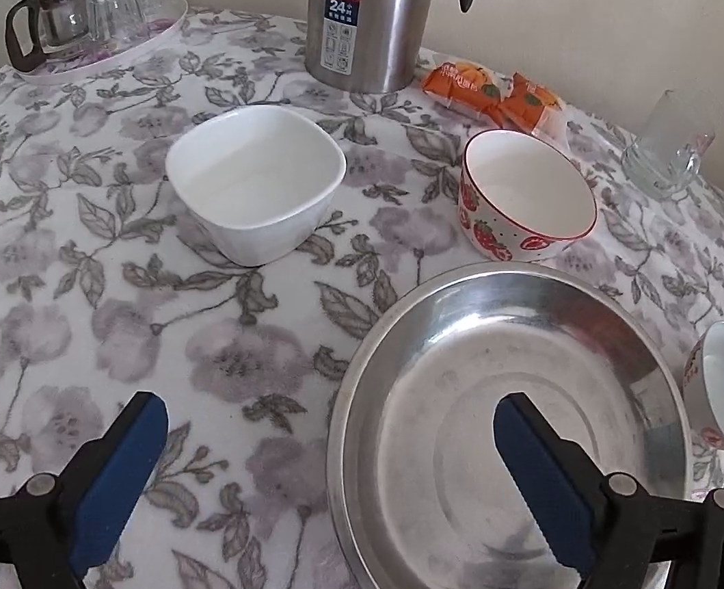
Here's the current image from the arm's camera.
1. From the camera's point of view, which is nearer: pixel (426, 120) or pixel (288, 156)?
pixel (288, 156)
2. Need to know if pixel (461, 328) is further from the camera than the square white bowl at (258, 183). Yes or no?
no
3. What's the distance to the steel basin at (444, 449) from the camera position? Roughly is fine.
22 centimetres
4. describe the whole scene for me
A table covered with a grey and white floral cloth stands against a plain pale wall. A shiny metal basin sits at the front right, with a plain white bowl and a strawberry-patterned bowl behind it. Further back are a metal flask, orange packets, a glass mug and a tray with glassware, and two gripper fingers with blue pads show at the bottom.
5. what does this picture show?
A gripper's two fingers over a table with a floral cloth, a large metal basin, some bowls, glassware and orange snack packets.
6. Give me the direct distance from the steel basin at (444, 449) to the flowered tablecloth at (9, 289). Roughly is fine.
33 centimetres
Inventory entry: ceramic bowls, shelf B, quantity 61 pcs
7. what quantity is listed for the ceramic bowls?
61 pcs
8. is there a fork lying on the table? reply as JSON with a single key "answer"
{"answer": "no"}
